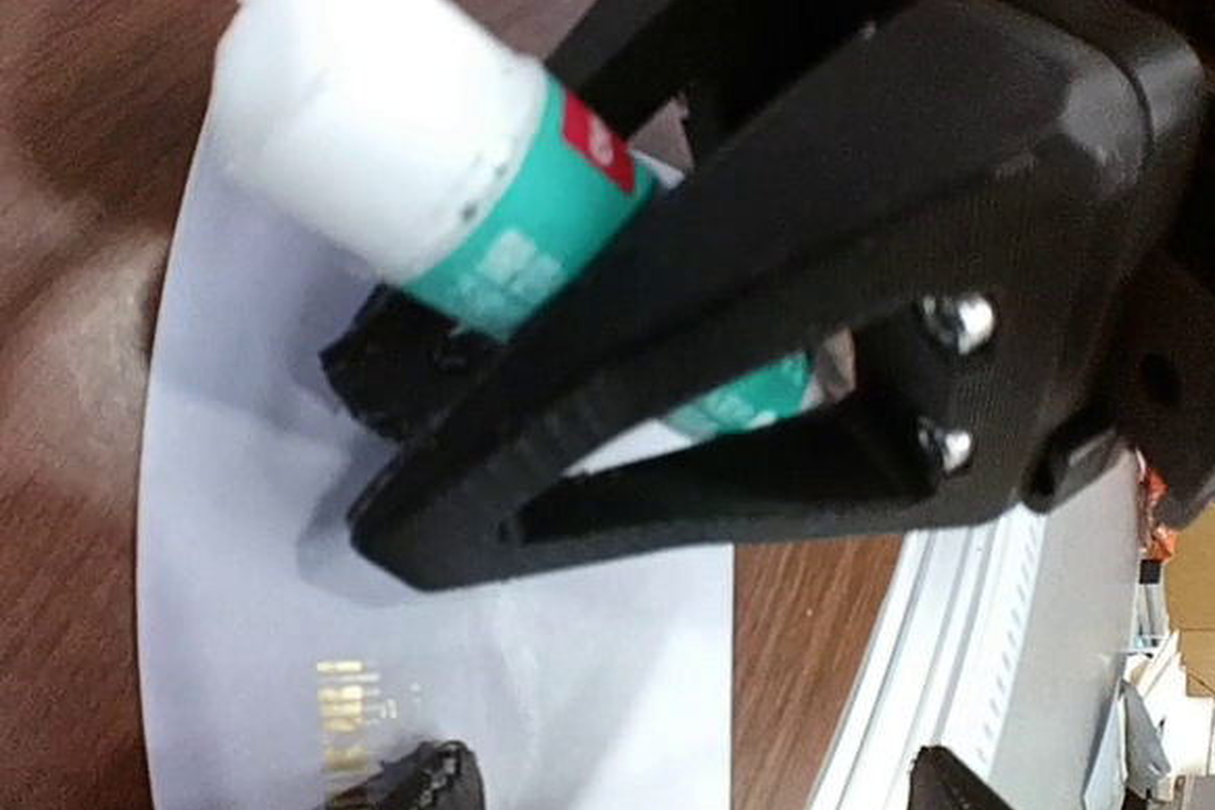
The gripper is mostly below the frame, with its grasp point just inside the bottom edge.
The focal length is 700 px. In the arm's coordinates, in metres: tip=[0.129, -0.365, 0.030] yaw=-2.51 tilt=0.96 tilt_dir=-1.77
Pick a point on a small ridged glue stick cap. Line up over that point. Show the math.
Small ridged glue stick cap: at (368, 107)
Where the gripper would land: (574, 746)
Offset right in the picture ≈ -0.062 m
Offset up in the picture ≈ 0.065 m
Picture right, in the arm's axes = (cos(yaw), sin(yaw)) = (cos(-2.51), sin(-2.51)) = (-0.807, -0.590)
Picture up, in the arm's axes = (-sin(yaw), cos(yaw)) = (0.590, -0.807)
Move = offset right × picture right + offset up × picture up = -0.062 × (-0.807, -0.590) + 0.065 × (0.590, -0.807) = (0.088, -0.016) m
Goal = tip + move = (0.129, -0.365) + (0.088, -0.016) = (0.217, -0.381) m
Distance to move = √(0.088² + (-0.016)²) = 0.089 m
Lined up already (within 0.02 m)? 0.089 ≥ 0.02, so no
